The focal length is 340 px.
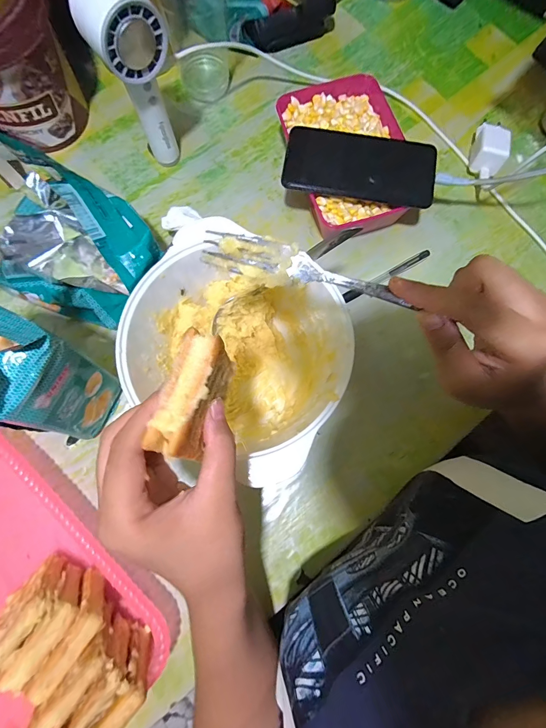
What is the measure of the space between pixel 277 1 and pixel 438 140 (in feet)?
0.911

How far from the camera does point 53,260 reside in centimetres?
39.6

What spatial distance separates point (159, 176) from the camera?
1.386ft

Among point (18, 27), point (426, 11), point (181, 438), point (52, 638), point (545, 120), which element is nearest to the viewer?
point (181, 438)

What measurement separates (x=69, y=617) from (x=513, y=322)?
1.214 ft

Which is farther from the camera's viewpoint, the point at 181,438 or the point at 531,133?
the point at 531,133

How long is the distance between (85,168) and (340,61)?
0.361 metres

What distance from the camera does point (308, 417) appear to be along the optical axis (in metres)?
0.289

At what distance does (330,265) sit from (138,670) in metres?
0.411

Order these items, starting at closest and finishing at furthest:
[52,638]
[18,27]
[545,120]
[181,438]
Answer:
[181,438] < [52,638] < [18,27] < [545,120]

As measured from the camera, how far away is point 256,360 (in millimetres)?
365

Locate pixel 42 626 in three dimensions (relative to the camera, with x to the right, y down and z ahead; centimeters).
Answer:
(-17.6, 20.0, 26.2)

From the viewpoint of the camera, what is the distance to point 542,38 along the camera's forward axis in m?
0.452

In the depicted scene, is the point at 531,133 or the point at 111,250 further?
the point at 531,133

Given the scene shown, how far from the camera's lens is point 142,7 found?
0.884 feet

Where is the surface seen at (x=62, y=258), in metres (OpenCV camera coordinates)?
(-0.244, -0.122, 0.398)

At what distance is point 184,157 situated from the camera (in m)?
0.428

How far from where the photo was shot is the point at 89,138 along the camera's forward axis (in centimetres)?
43.1

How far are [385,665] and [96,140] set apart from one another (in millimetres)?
581

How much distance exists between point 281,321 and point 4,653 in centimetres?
35.5

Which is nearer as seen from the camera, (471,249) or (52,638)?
(52,638)

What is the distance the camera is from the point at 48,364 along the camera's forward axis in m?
0.238

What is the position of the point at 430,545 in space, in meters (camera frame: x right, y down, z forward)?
(0.106, 0.122, 0.231)
